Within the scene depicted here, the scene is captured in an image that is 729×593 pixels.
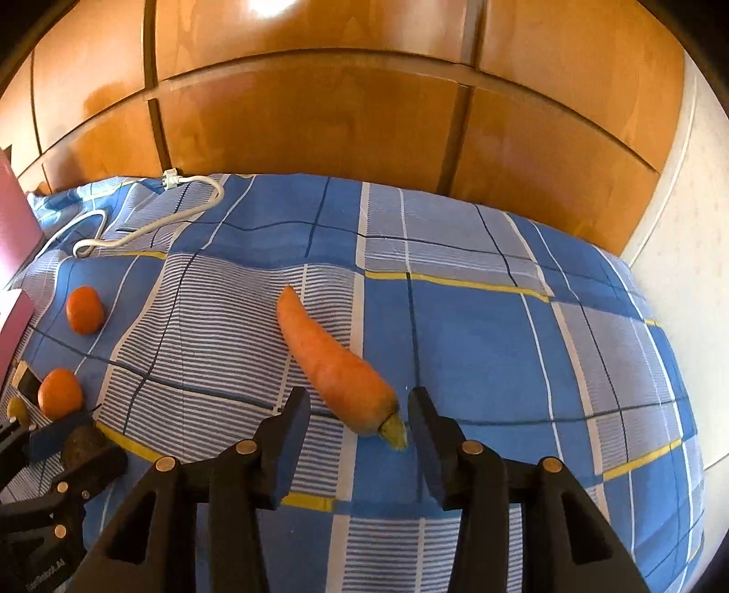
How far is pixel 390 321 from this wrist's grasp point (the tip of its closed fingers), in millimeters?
63

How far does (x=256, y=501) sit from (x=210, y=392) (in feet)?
0.311

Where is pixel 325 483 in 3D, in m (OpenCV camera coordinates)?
(-0.015, 0.078, 0.116)

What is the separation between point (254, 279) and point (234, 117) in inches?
9.15

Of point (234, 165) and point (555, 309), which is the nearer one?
point (555, 309)

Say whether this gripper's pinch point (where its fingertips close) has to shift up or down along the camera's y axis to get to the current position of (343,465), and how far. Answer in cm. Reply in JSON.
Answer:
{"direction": "down", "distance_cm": 3.4}

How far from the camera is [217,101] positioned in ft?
0.751

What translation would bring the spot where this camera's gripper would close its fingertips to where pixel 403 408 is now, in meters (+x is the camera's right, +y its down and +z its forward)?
(0.023, 0.011, 0.013)

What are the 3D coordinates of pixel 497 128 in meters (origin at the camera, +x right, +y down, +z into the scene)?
(0.162, -0.222, 0.241)

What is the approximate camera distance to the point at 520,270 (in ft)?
0.728

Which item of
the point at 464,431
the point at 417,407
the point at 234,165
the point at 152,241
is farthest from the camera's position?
the point at 234,165

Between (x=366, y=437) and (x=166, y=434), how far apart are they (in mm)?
111

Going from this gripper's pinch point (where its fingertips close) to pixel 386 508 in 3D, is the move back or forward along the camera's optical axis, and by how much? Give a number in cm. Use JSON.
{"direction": "back", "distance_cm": 2.1}

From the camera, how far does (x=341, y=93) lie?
0.764 feet

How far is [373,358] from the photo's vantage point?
16.1 cm

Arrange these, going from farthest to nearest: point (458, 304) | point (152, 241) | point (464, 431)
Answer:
point (152, 241) → point (458, 304) → point (464, 431)

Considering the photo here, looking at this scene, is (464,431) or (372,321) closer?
(464,431)

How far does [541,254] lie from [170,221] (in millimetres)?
360

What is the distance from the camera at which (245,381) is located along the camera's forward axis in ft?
0.480

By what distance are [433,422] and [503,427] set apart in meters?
0.079

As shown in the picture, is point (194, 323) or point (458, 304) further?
point (458, 304)

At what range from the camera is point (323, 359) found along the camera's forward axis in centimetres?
13.9

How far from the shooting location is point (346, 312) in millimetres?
181

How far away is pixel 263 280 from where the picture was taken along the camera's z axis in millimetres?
194

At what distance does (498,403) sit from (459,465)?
9.3 cm

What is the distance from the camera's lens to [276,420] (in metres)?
0.092

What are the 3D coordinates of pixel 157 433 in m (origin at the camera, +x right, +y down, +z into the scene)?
(-0.113, 0.065, 0.118)
